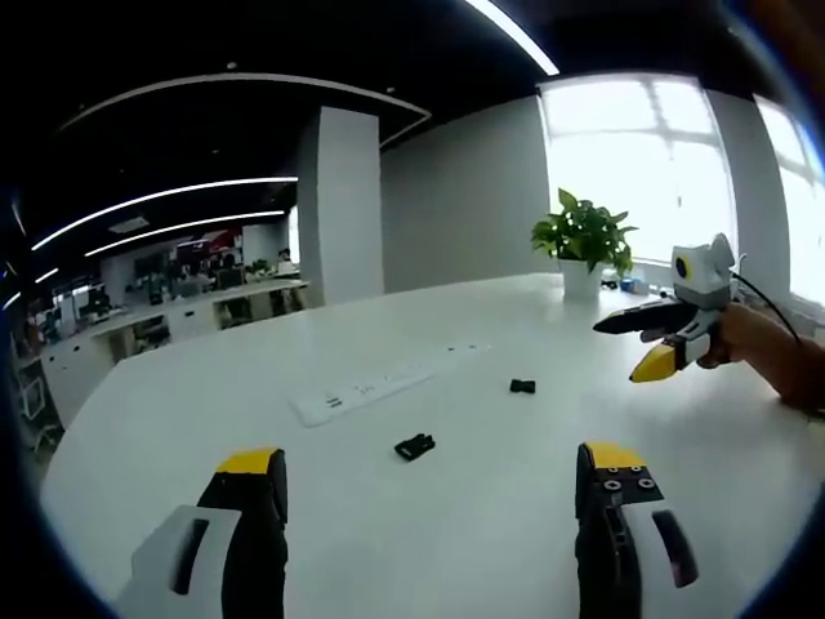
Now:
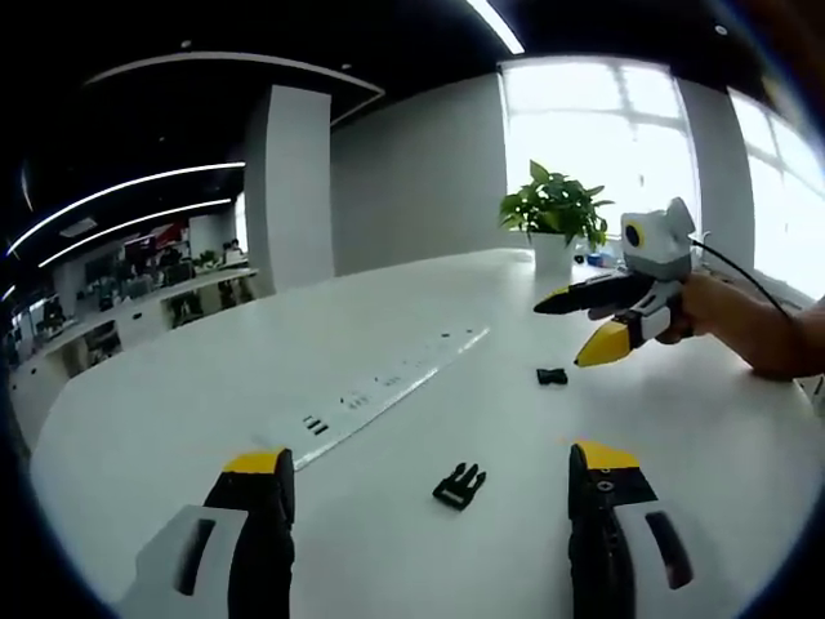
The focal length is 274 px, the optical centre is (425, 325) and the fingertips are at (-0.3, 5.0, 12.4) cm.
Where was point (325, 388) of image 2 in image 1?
[341, 388]
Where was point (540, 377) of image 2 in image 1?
[513, 386]
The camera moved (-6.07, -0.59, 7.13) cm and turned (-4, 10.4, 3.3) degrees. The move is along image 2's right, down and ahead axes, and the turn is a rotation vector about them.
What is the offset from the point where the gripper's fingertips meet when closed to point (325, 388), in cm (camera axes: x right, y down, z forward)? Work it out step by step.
Same point in image 1: (341, 388)
Lens distortion: too large to triangulate
Depth by eye ≈ 24.8 cm
Right of the camera ≈ -9.7 cm
Down from the camera ≈ 6.2 cm
Offset = (right, down, depth) - fingertips = (-9.7, 6.2, 24.8) - (-0.3, 5.0, 12.4) = (-9.4, 1.2, 12.4) cm
Between the fingers? no
